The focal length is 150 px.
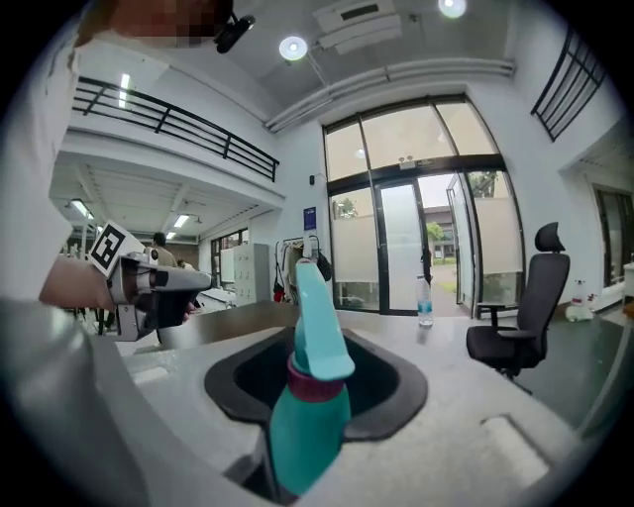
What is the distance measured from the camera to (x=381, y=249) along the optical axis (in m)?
2.466

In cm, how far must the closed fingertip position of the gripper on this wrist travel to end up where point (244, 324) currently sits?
74.1

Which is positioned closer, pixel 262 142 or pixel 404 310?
pixel 404 310

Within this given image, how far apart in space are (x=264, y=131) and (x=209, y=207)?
2405mm

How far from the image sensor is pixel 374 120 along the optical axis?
2.483m

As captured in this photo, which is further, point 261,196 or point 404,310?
point 261,196

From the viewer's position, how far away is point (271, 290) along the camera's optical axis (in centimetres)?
346.9

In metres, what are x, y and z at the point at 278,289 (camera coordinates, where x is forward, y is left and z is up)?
(2.904, 0.797, -0.690)

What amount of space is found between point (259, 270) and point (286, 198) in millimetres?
1733

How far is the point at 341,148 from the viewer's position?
2.871 m

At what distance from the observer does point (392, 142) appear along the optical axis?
2.329 m

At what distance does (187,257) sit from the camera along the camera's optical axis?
493.2cm

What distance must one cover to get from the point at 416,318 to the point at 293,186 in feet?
10.670

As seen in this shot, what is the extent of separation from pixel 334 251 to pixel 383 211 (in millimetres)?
1188

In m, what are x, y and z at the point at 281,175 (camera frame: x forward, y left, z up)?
(3.314, 0.889, 1.915)

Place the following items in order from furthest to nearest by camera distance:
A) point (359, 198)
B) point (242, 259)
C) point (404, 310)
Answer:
1. point (242, 259)
2. point (359, 198)
3. point (404, 310)

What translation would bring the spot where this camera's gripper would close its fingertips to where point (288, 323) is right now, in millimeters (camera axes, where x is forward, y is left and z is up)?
(597, 143, -287)

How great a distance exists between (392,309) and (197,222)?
187.00 inches

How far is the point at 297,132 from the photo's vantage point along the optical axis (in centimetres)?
313.6

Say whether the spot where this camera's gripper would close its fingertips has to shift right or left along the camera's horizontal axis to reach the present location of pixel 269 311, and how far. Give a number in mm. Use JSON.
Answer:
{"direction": "left", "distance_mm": 303}

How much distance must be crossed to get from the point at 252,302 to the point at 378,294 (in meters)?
2.677

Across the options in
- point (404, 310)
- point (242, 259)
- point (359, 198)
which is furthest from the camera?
point (242, 259)

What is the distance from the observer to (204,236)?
17.126 feet

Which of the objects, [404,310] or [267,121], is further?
[267,121]

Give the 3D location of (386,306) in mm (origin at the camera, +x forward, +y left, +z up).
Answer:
(2401, -1180, -891)

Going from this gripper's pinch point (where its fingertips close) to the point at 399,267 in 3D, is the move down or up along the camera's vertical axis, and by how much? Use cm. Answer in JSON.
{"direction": "down", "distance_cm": 16.0}

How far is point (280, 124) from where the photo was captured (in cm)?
305.7
